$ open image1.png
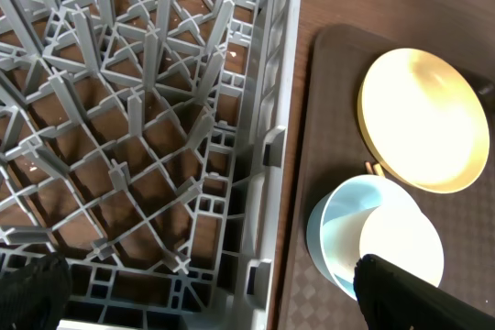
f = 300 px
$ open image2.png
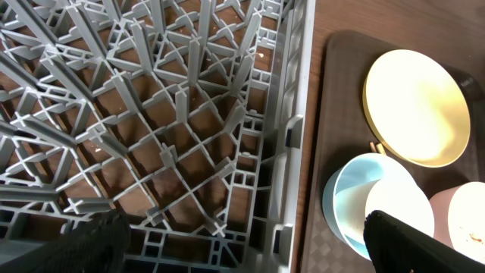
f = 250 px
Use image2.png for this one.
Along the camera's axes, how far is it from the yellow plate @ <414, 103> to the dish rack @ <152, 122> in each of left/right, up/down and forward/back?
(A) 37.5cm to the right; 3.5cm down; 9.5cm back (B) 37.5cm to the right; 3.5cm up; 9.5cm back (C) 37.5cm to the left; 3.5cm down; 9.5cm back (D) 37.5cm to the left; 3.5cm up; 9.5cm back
C
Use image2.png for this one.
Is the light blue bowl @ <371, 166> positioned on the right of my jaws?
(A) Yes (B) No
A
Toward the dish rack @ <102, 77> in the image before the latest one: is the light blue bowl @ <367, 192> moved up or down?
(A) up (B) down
A
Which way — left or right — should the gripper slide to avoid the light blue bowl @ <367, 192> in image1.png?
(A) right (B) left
B
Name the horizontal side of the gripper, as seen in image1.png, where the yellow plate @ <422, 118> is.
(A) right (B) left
A
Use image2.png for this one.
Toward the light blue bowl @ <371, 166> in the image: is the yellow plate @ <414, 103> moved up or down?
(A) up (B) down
B
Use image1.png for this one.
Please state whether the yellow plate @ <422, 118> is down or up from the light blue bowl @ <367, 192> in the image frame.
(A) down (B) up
B
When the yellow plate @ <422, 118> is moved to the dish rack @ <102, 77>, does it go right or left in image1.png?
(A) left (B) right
A
